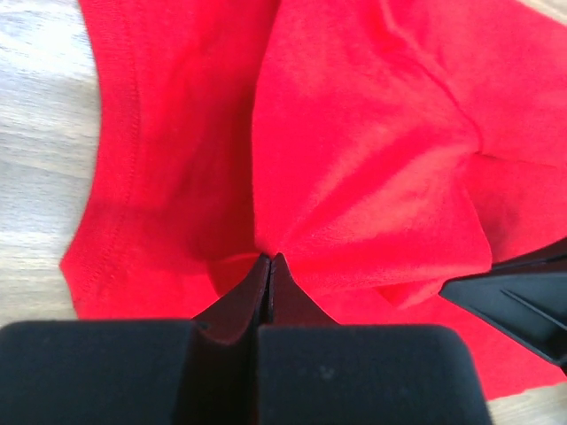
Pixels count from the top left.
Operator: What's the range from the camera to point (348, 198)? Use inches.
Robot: 7.4
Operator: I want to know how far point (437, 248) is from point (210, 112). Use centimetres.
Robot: 16.1
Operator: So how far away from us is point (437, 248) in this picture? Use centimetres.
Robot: 22.1
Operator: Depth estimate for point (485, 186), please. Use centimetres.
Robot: 28.4
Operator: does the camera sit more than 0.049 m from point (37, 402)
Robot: no
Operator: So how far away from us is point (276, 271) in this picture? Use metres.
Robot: 0.119
